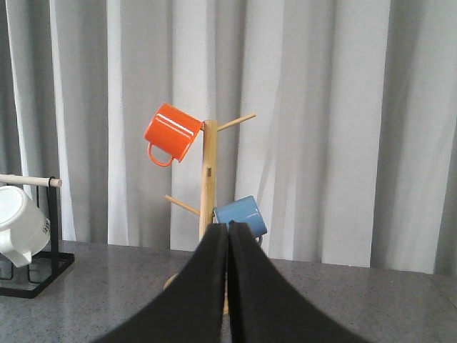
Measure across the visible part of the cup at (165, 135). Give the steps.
Real size ≈ 6.5 cm
Opposite edges: (148, 126), (188, 147)
Size in the image = √((188 - 148)² + (147 - 126)²) = 45 px
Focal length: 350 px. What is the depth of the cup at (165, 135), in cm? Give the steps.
Depth = focal length × real size / size in the image = 350 × 6.5 / 45 = 50.6 cm
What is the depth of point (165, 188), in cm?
75.0
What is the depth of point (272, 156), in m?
0.669
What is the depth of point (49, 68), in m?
0.706
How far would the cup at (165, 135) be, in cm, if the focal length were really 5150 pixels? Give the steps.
Depth = focal length × real size / size in the image = 5150 × 6.5 / 45 = 743.9 cm
